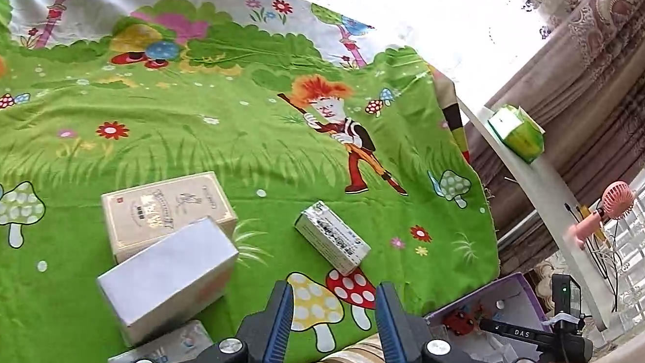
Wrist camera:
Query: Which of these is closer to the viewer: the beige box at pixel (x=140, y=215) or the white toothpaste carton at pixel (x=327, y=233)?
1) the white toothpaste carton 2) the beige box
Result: 2) the beige box
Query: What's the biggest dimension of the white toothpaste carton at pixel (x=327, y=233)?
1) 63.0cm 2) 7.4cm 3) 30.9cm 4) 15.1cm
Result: 2) 7.4cm
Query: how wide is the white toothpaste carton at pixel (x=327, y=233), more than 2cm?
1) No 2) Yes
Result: 2) Yes
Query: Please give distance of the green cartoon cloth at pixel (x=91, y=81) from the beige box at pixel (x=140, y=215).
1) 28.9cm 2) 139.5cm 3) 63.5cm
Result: 1) 28.9cm
